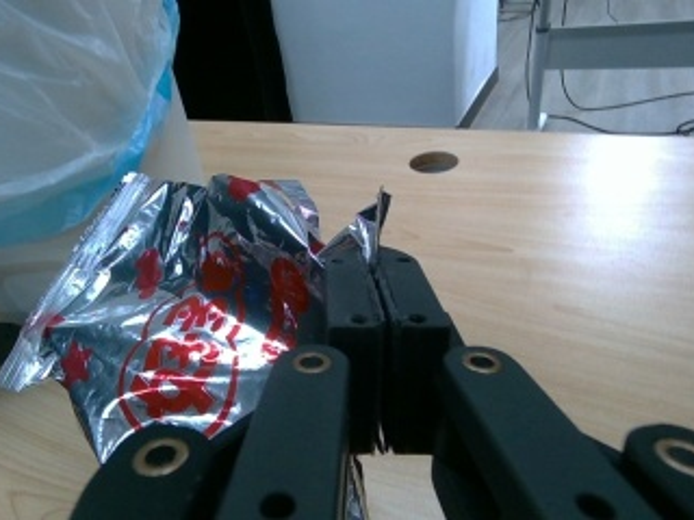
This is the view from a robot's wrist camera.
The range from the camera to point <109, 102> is 10.2 in.
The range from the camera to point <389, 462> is 9.3 in.
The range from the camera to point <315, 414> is 2.4 in.
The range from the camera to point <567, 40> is 63.4 in.
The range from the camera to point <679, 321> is 11.1 in.
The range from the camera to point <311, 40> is 71.8 in.
